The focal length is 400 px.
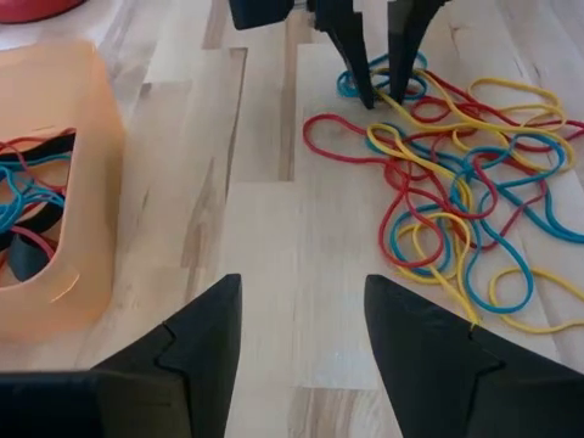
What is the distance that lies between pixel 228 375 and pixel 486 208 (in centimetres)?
20.8

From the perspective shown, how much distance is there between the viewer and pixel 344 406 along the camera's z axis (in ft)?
0.611

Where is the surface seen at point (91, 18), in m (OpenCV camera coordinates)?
(-0.206, -0.206, 0.392)

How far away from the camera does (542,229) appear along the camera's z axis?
235 millimetres

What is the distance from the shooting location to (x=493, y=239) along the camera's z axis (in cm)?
23.1

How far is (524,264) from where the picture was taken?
0.724 feet

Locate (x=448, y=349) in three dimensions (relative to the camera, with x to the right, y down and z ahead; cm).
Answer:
(2.6, 2.2, 6.7)

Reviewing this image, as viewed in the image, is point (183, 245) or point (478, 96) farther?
point (478, 96)

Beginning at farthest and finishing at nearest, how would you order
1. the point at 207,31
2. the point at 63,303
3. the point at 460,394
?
the point at 207,31 > the point at 63,303 > the point at 460,394

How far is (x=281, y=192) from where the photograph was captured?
10.14 inches

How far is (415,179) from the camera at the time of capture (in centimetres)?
25.6

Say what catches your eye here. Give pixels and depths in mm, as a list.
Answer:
- bin [95, 183]: 217 mm

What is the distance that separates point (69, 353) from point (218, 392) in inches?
6.64

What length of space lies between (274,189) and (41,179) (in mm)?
168

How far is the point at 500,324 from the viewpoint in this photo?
20.5 centimetres

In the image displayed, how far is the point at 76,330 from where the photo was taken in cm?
21.0

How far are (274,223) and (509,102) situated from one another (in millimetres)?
195

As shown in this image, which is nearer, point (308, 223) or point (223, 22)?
point (308, 223)
